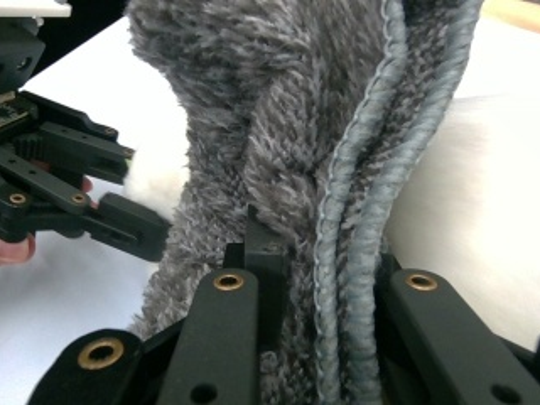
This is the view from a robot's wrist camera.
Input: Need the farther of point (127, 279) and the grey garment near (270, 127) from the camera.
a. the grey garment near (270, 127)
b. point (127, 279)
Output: b. point (127, 279)
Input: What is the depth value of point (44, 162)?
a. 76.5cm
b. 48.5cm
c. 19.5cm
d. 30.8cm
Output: c. 19.5cm
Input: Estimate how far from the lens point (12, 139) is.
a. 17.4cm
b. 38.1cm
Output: a. 17.4cm
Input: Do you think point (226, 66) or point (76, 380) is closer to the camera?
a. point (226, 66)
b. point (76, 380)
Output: b. point (76, 380)
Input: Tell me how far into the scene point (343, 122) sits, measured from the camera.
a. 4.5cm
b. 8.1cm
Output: b. 8.1cm
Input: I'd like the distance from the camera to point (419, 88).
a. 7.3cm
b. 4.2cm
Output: a. 7.3cm
